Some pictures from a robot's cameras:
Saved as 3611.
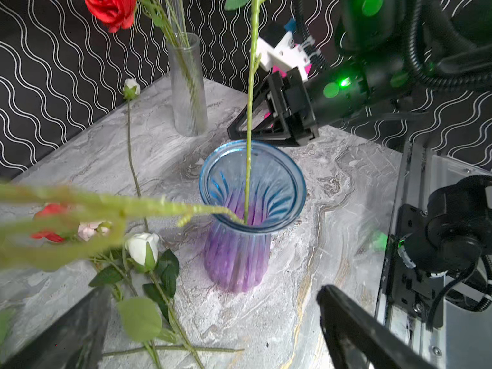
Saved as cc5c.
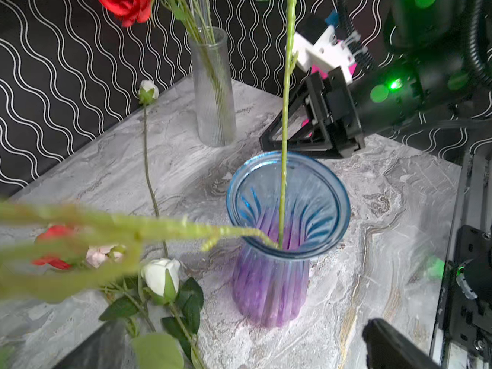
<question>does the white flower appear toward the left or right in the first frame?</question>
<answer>left</answer>
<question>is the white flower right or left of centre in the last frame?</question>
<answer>left</answer>
